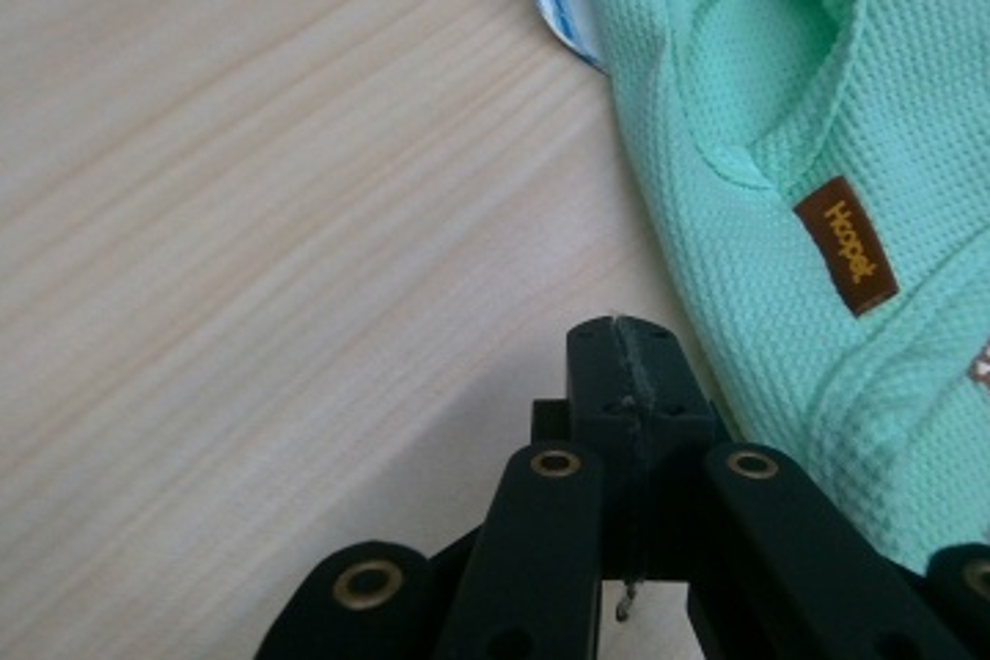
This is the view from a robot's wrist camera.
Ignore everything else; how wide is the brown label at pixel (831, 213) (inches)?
Around 0.5 inches across.

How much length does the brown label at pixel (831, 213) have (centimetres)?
Approximately 3.1 centimetres.

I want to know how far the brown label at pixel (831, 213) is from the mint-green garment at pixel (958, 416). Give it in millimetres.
I get 54 millimetres.

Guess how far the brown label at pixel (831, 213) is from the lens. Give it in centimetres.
14.5 centimetres, roughly.

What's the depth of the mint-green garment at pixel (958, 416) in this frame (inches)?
I'd say 5.2 inches.

